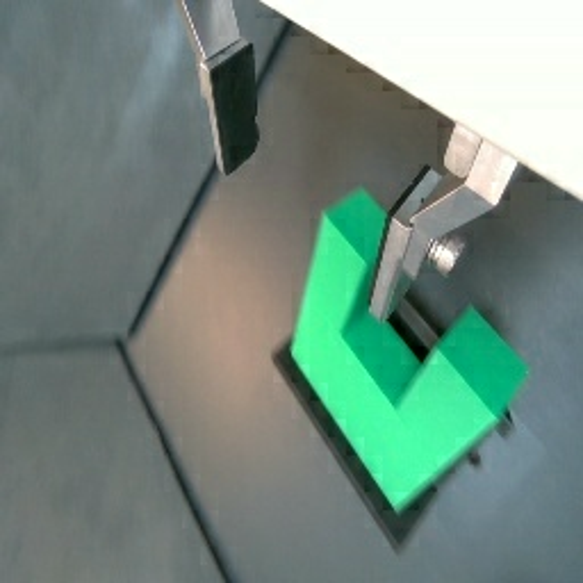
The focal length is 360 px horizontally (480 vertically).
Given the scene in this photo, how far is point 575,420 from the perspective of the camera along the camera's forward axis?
0.196 metres

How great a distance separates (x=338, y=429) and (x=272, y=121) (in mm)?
197

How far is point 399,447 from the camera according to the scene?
0.188 metres

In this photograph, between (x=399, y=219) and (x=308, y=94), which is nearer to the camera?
(x=399, y=219)

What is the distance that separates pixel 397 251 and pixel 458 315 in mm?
134

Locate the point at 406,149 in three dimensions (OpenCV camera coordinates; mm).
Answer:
(85, -75, 249)

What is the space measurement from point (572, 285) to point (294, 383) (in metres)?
0.170

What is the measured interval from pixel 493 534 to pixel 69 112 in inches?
15.52

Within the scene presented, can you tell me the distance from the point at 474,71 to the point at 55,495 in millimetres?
383

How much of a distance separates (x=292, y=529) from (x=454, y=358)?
188mm

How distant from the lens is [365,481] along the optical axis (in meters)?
0.218

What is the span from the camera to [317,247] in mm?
187

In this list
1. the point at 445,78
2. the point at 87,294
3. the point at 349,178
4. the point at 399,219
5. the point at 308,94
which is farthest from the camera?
the point at 87,294

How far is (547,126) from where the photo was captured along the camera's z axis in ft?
0.199

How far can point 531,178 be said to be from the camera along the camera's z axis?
21.2 centimetres

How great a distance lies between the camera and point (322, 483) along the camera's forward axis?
0.876 ft

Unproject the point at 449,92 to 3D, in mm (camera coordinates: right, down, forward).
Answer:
(32, -29, 69)

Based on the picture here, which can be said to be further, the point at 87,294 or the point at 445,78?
the point at 87,294

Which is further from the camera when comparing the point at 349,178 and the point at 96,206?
the point at 96,206

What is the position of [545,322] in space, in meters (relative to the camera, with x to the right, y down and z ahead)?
(0.152, 0.014, 0.205)

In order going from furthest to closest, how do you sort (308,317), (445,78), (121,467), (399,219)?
(121,467) → (308,317) → (399,219) → (445,78)

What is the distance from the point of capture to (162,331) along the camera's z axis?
1.172 ft

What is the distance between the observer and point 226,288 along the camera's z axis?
1.051 ft
